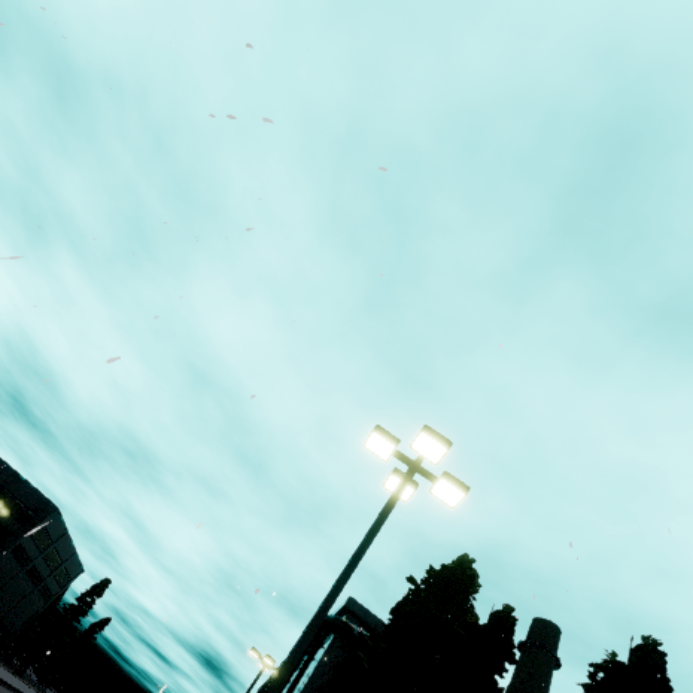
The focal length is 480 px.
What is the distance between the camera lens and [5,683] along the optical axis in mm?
37903

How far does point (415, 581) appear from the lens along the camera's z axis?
770 inches

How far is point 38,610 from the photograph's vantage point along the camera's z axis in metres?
69.6

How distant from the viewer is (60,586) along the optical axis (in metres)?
71.9

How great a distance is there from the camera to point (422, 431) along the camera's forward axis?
976 cm

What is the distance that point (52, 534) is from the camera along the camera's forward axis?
61980mm

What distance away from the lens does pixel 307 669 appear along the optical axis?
34082 millimetres

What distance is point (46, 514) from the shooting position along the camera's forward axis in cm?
5835

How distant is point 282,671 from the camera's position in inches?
275
